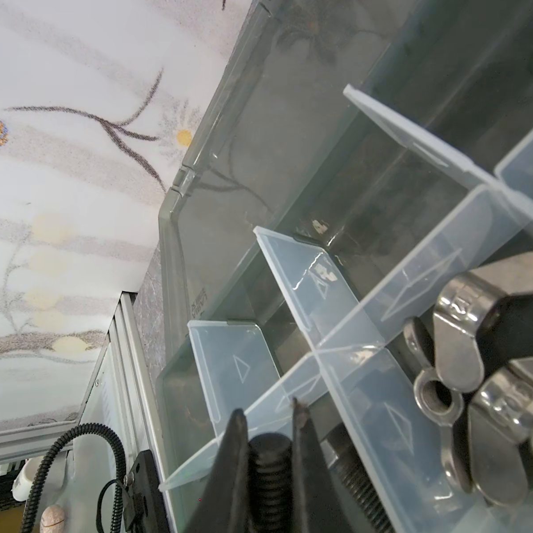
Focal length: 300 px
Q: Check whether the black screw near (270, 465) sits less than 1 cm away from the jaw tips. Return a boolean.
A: false
